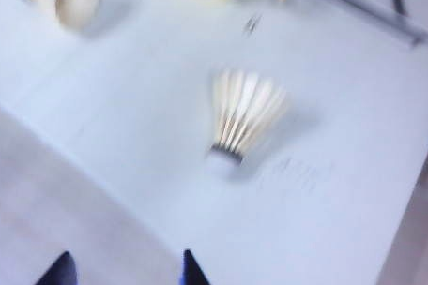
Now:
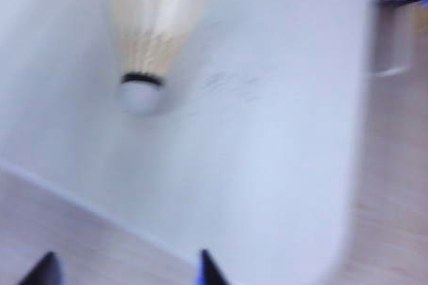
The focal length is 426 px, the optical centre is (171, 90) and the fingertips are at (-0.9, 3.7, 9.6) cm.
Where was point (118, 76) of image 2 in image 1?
[209, 142]
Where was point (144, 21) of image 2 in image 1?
[240, 106]
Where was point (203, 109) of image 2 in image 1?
[269, 187]
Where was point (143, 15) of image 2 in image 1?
[241, 102]
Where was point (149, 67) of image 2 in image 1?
[235, 142]
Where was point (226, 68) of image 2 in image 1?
[296, 157]
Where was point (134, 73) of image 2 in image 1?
[222, 145]
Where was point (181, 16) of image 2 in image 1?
[270, 110]
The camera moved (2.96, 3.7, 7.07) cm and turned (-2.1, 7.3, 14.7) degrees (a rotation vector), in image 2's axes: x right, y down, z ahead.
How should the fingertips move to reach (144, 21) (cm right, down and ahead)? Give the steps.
Same point in image 1: (240, 106)
Lens distortion: small
Corrected for the turn = (240, 106) rotated by (2.1, -7.3, -14.7) degrees = (185, 80)
Shift in y = 80 − 21 = 59 px
Pixels from centre = 80 − 90 = -10 px
Depth = (focal length × move down − pixels from centre × move ahead) ÷ shift = (426 × 3.7 − (-10) × 7.07) ÷ 59 = (1576.2 − (-70.7)) ÷ 59 = 1646.9 ÷ 59 = 27.9 cm
Right of the camera = (x − centre x) × depth ÷ focal length = (144 − 171) × 27.9 ÷ 426 = -1.8 cm
Down from the camera = (y − centre y) × depth ÷ focal length = (21 − 90) × 27.9 ÷ 426 = -4.5 cm
Offset = (right, down, depth) − fingertips = (-1.8, -4.5, 27.9) − (-0.9, 3.7, 9.6) = (-0.9, -8.2, 18.3) cm
Between the fingers? no
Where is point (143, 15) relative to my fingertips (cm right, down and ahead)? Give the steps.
Same point in image 1: (241, 102)
Lens distortion: small
Corrected for the turn = (241, 102) rotated by (2.1, -7.3, -14.7) degrees = (185, 75)
Shift in y = 75 − 15 = 60 px
Pixels from centre = 75 − 90 = -15 px
Depth = (focal length × move down − pixels from centre × move ahead) ÷ shift = (426 × 3.7 − (-15) × 7.07) ÷ 60 = (1576.2 − (-106.05)) ÷ 60 = 1682.25 ÷ 60 = 28.0 cm
Right of the camera = (x − centre x) × depth ÷ focal length = (143 − 171) × 28.0 ÷ 426 = -1.8 cm
Down from the camera = (y − centre y) × depth ÷ focal length = (15 − 90) × 28.0 ÷ 426 = -4.9 cm
Offset = (right, down, depth) − fingertips = (-1.8, -4.9, 28.0) − (-0.9, 3.7, 9.6) = (-0.9, -8.6, 18.4) cm
Between the fingers? no
